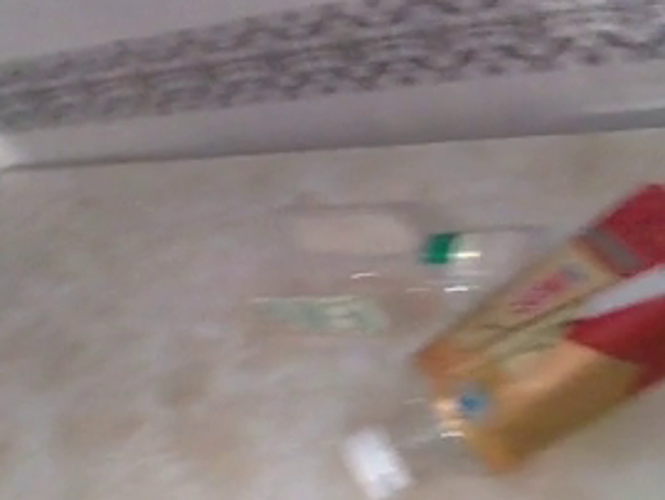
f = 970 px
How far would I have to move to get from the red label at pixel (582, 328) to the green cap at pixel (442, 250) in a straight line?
10.5 cm.
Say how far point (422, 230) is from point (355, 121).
12.3 cm.
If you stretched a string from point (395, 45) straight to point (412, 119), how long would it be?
5.9 cm.
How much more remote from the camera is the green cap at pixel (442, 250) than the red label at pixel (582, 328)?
8.8 cm.
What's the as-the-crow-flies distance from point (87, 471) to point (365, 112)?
29.0 cm.
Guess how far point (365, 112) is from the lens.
65.1 cm.
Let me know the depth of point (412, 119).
64.0 cm.
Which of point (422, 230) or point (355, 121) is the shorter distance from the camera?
Point (422, 230).
